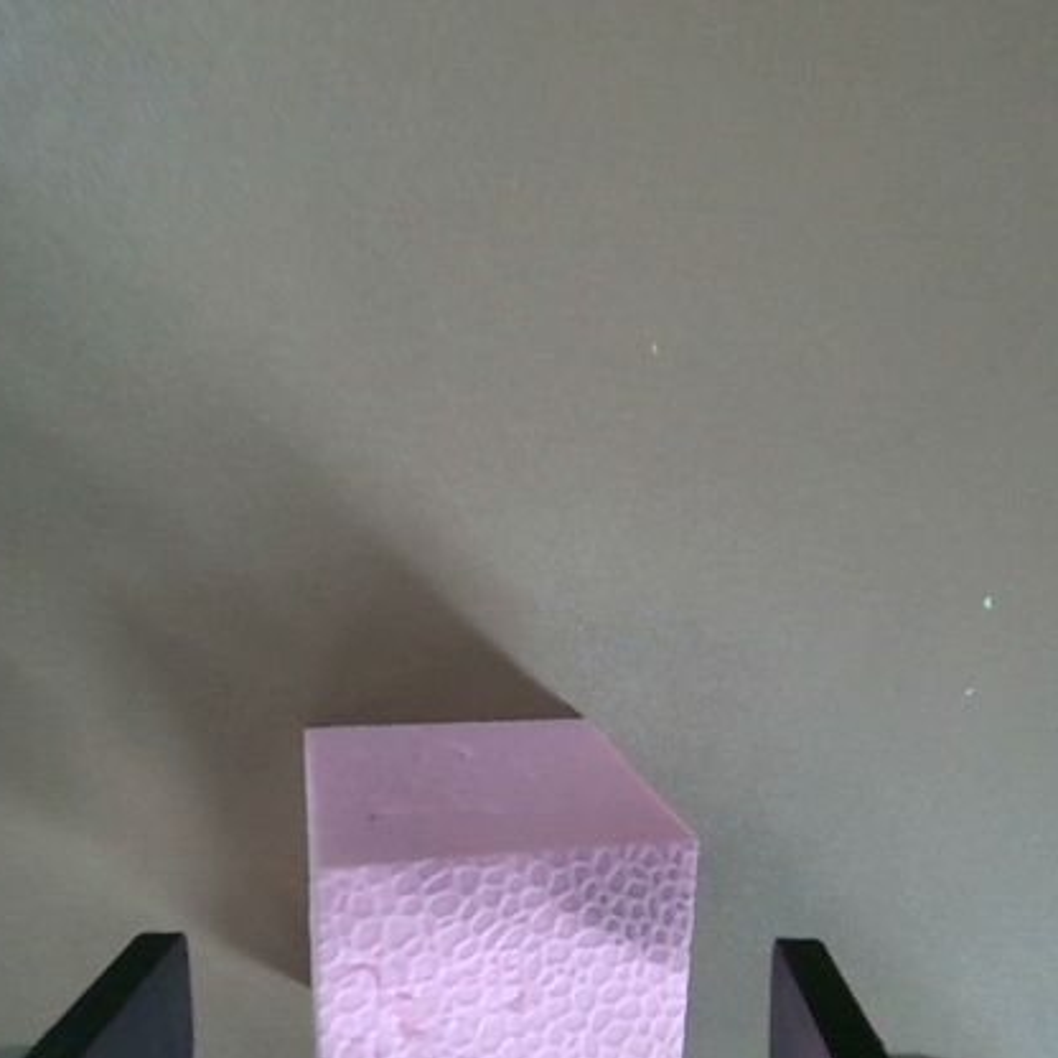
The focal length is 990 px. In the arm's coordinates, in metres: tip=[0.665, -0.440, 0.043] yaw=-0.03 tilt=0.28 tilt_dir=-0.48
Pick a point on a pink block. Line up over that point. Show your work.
Pink block: pixel (502, 876)
Where the gripper would land: (480, 993)
Gap right in the picture ≈ 0.002 m
Gap up in the picture ≈ 0.028 m
Picture right, in the arm's axes = (cos(yaw), sin(yaw)) = (cos(-0.03), sin(-0.03)) = (1.000, -0.030)
Picture up, in the arm's axes = (-sin(yaw), cos(yaw)) = (0.030, 1.000)
Move = gap right × picture right + gap up × picture up = 0.002 × (1.000, -0.030) + 0.028 × (0.030, 1.000) = (0.003, 0.028) m
New position = tip + move = (0.665, -0.440) + (0.003, 0.028) = (0.668, -0.412) m
Length of the move = √(0.003² + 0.028²) = 0.028 m
Lined up before the move (within 0.02 m)? 0.028 ≥ 0.02, so no
